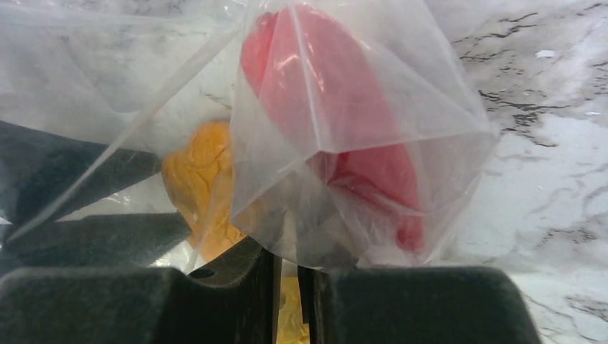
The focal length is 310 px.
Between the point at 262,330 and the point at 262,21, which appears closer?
the point at 262,330

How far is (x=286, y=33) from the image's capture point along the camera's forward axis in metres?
0.102

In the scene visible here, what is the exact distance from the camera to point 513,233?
0.110 meters

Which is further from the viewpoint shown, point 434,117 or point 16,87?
point 16,87

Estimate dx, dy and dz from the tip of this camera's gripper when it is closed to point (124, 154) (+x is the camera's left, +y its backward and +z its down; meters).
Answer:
(0.095, -0.023, -0.029)

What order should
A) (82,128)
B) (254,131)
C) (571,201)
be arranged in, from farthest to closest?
(82,128) → (254,131) → (571,201)

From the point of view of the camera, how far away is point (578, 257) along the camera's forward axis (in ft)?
0.343

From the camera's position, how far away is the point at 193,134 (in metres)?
0.154

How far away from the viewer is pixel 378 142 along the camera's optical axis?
0.106 m

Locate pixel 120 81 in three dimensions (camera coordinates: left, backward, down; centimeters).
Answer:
(9.5, -15.8, -4.8)

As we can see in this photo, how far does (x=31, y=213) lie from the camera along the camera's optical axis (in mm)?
152

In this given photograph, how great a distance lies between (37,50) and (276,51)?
15.9 cm

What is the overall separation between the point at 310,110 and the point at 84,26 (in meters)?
0.124

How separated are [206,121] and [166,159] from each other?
4.1 cm

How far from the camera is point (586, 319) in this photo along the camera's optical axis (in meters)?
0.117

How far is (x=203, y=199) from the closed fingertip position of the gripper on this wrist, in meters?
0.050

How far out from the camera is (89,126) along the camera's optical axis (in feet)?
0.636

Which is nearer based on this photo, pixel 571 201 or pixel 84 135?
pixel 571 201

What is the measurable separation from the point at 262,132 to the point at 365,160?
0.148ft

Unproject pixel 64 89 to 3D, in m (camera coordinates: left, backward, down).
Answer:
(0.145, -0.185, -0.051)

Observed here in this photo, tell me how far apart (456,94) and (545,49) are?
0.023 metres

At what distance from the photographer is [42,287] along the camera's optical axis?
3.2cm

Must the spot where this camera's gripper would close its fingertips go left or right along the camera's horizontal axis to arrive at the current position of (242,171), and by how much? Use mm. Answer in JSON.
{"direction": "left", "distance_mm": 23}

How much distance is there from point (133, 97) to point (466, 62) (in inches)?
6.10

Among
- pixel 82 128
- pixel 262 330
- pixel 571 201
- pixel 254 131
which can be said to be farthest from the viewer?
pixel 82 128

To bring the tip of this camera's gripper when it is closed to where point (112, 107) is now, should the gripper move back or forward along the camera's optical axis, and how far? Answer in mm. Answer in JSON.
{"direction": "forward", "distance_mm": 24}

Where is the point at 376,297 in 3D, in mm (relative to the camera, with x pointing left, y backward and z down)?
(-7, -32, 13)
